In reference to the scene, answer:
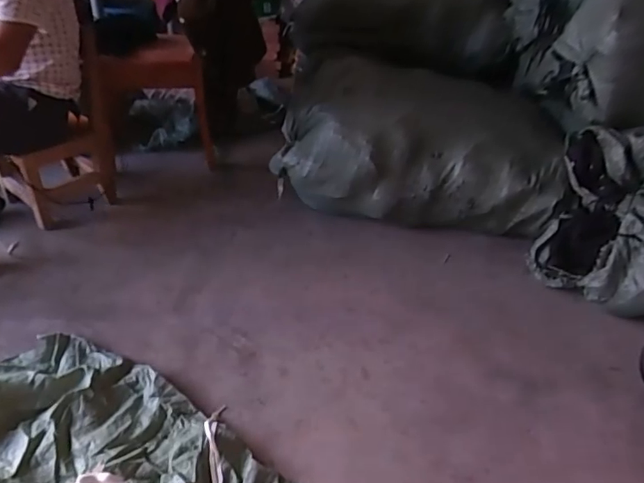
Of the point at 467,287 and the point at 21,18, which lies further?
the point at 467,287

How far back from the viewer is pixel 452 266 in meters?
1.729

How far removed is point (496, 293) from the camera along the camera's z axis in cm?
165.0

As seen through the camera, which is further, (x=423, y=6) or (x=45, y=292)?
(x=423, y=6)

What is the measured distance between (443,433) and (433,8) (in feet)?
5.852

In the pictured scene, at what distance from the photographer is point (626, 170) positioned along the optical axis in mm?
1422

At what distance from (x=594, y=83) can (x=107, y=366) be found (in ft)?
4.705

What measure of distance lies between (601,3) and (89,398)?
59.96 inches

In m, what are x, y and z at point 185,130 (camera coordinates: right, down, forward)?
(-0.582, -0.470, 2.132)

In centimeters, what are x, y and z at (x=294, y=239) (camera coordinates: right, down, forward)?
(-9.5, -0.8, 172.5)

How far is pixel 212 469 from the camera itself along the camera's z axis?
1003mm

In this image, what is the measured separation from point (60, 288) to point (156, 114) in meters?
0.974

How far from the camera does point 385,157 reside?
1629mm

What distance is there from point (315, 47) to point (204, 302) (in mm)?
1416

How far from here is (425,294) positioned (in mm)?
1661

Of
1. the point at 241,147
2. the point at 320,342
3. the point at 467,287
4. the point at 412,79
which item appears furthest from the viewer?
the point at 241,147

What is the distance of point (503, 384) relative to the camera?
1286 mm

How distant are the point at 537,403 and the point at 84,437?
1069 millimetres

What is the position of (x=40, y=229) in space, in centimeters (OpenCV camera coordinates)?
(-92.7, -4.1, 162.6)

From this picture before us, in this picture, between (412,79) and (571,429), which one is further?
(412,79)

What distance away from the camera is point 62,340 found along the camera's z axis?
4.040 ft

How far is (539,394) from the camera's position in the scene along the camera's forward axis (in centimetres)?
132.1

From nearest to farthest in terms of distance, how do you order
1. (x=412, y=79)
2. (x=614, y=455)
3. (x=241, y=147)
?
(x=614, y=455)
(x=412, y=79)
(x=241, y=147)
